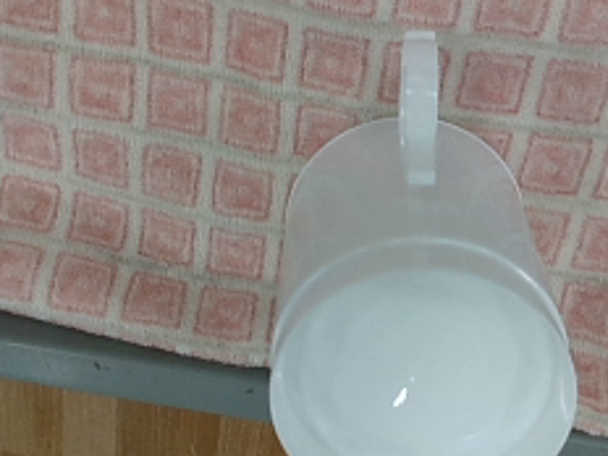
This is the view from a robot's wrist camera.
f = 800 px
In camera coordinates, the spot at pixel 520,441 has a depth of 17.6 centimetres.
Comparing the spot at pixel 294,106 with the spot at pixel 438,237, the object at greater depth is the spot at pixel 294,106.
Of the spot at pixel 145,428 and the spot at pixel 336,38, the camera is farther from the spot at pixel 145,428.
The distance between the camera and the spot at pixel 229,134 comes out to 23.5 centimetres.
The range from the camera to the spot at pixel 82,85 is 23.6 centimetres.
